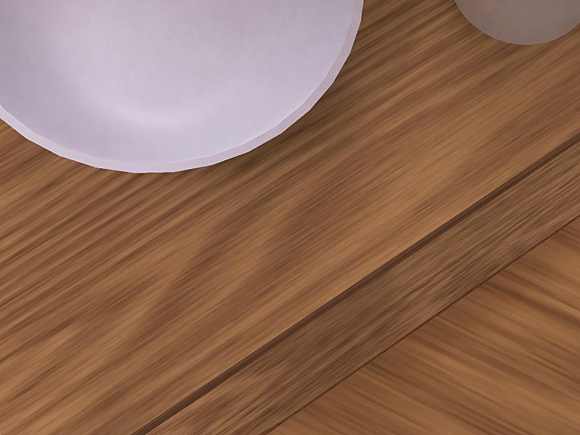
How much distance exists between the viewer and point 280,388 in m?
0.615

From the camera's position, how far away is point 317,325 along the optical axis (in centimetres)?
62.8

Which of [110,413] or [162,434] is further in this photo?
[162,434]

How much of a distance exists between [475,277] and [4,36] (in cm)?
37.7

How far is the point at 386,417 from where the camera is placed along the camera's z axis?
62.9 cm

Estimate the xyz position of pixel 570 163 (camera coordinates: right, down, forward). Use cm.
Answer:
(18.6, -3.6, 66.7)

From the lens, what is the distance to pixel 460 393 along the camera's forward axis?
63.5 centimetres

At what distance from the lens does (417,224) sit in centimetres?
35.4

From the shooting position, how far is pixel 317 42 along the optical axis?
1.149 ft

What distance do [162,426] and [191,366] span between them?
284 mm

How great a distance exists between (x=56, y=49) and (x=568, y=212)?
0.399 m

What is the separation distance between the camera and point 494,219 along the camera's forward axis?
65.3cm

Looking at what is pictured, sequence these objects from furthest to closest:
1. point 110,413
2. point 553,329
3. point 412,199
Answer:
point 553,329 → point 412,199 → point 110,413

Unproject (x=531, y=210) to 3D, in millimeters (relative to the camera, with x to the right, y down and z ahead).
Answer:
(157, -4, 656)

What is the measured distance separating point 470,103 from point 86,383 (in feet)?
0.554

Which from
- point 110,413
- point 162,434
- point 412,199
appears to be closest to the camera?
point 110,413

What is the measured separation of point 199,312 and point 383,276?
31.1cm

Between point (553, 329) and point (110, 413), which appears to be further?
point (553, 329)

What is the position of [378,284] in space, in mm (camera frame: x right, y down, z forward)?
(56, 42, 637)

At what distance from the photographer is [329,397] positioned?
0.632 metres

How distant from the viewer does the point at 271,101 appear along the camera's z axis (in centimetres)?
35.0

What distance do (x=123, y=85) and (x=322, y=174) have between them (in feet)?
0.258
